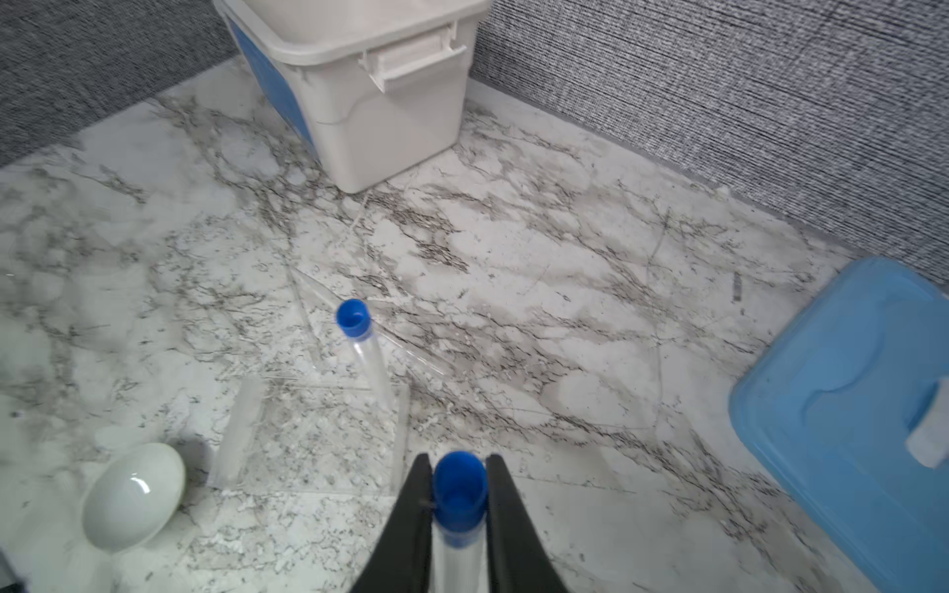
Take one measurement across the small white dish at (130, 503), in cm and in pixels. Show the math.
Physical size ≈ 5.9 cm
Opposite edges: (103, 473), (166, 522)
Size in the image = √((166 − 103)² + (522 − 473)²) = 80 px
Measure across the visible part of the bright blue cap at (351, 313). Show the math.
Physical size ≈ 1.8 cm
Opposite edges: (347, 300), (359, 336)
Size in the image = √((359 − 347)² + (336 − 300)²) = 38 px
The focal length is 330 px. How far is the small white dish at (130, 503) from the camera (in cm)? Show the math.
Depth = focal length × physical size / size in the image = 330 × 5.9 / 80 = 24.3 cm
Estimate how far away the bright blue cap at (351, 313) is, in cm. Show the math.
Depth = focal length × physical size / size in the image = 330 × 1.8 / 38 = 15.6 cm
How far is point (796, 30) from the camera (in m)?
0.371
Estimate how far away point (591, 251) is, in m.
0.399
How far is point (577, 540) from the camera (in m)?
0.257
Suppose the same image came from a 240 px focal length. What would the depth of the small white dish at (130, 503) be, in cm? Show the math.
Depth = focal length × physical size / size in the image = 240 × 5.9 / 80 = 17.7 cm
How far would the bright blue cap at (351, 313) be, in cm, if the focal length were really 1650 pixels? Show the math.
Depth = focal length × physical size / size in the image = 1650 × 1.8 / 38 = 78.2 cm
